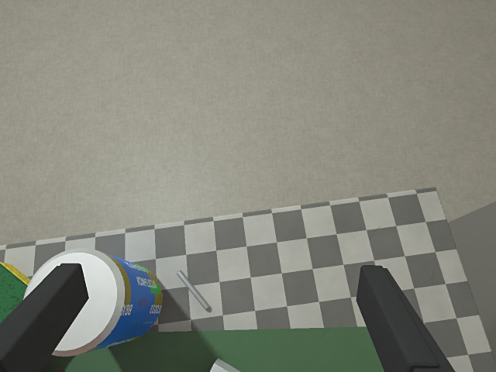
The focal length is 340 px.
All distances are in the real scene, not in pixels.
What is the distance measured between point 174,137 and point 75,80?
1.697 feet

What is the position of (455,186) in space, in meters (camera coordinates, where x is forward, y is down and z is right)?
(1.217, 0.001, 0.747)

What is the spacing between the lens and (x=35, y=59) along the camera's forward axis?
1463 millimetres

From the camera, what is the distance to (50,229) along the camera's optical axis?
3.950 ft

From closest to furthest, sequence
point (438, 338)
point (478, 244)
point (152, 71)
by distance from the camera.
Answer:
point (438, 338)
point (478, 244)
point (152, 71)

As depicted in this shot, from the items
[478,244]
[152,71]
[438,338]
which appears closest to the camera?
[438,338]

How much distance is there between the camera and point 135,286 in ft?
0.885

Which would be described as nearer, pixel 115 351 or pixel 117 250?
pixel 115 351

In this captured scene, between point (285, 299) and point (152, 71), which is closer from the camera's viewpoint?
point (285, 299)

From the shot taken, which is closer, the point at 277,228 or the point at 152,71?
the point at 277,228

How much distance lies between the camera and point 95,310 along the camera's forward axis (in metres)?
0.236

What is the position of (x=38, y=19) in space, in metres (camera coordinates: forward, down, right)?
(1.539, -0.758, -0.952)

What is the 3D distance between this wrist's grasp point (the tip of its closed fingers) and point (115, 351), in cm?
26.2

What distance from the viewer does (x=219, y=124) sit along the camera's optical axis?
1330mm

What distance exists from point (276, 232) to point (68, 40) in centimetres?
156.1

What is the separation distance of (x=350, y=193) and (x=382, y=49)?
67.5 cm

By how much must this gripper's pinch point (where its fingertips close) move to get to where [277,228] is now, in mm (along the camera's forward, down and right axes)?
(235, 10, 43)

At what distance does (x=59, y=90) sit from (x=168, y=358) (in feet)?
4.621

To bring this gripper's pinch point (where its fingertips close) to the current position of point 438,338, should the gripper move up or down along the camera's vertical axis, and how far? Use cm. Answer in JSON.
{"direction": "down", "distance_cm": 11.0}

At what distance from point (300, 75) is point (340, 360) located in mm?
1250

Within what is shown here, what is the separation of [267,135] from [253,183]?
8.20 inches

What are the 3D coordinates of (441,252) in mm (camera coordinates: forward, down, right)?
(352, 69, 202)

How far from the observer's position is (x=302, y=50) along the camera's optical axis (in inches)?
56.67

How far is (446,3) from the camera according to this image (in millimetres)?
1505

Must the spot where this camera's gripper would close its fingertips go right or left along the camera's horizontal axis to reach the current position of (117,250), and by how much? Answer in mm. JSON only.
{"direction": "left", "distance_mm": 129}

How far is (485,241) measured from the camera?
1.914 ft

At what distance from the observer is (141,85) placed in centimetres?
140.3
